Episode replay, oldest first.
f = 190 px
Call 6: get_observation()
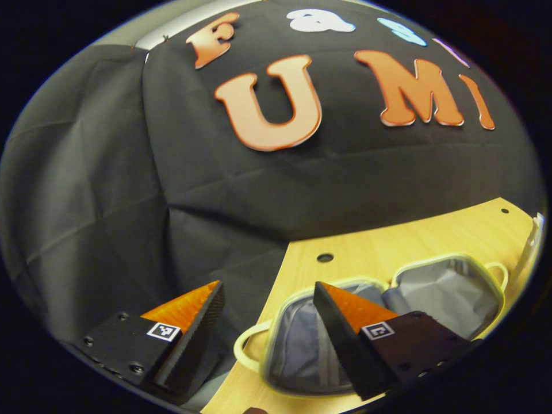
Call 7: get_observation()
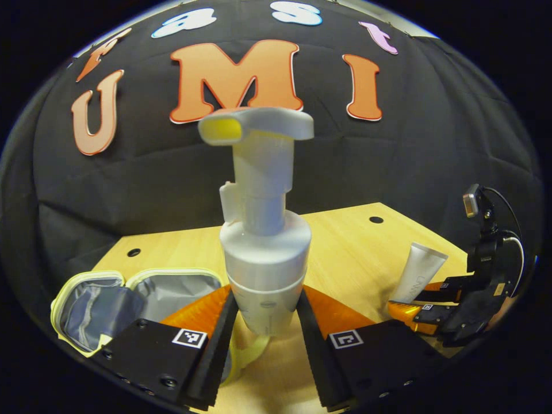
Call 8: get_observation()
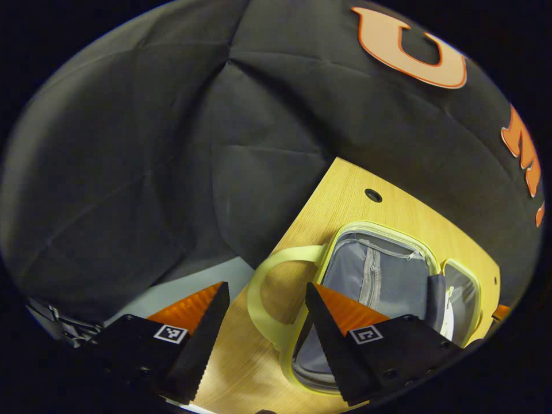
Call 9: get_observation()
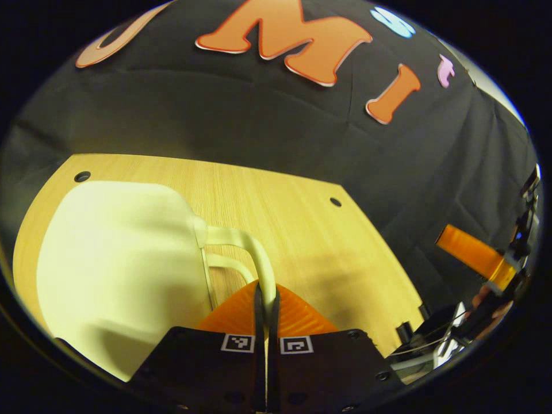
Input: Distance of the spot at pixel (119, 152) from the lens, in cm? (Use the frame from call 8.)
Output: The picture puts the spot at pixel (119, 152) at a depth of 28.1cm.
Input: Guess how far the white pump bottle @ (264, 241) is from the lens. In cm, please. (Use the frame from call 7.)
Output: The white pump bottle @ (264, 241) is at a depth of 8.3cm.
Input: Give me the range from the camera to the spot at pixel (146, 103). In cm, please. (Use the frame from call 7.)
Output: The camera is separated from the spot at pixel (146, 103) by 35.4cm.
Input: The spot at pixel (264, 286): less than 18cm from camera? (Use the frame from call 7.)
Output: Yes.
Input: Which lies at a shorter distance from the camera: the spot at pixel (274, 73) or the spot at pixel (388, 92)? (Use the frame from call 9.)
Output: Of the spot at pixel (274, 73) and the spot at pixel (388, 92), the shallower in depth is the spot at pixel (274, 73).
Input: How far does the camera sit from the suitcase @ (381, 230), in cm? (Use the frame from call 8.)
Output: The camera is separated from the suitcase @ (381, 230) by 28.9cm.
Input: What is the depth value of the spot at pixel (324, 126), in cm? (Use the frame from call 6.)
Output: The scene depth at the spot at pixel (324, 126) is 47.5cm.
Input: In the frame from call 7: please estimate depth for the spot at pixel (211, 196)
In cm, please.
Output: The scene depth at the spot at pixel (211, 196) is 57.1cm.
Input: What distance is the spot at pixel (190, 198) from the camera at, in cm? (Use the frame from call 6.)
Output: The camera sees the spot at pixel (190, 198) at a depth of 65.6cm.
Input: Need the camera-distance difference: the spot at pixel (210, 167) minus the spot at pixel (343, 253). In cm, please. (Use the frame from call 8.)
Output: Behind the spot at pixel (343, 253), at a greater camera distance, sits the spot at pixel (210, 167), by 30.3cm.
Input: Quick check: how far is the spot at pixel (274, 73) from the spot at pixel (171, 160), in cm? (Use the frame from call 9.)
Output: The vector from the spot at pixel (274, 73) to the spot at pixel (171, 160) has a length of 41.1cm.
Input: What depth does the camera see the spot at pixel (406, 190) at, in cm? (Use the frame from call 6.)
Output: The picture puts the spot at pixel (406, 190) at a depth of 51.4cm.
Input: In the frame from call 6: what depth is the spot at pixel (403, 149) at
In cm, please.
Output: Measured from the camera, the spot at pixel (403, 149) is 46.2cm away.
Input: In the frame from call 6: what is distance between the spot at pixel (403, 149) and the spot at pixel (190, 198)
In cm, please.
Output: The spot at pixel (403, 149) and the spot at pixel (190, 198) sit about 78.4cm from each other.
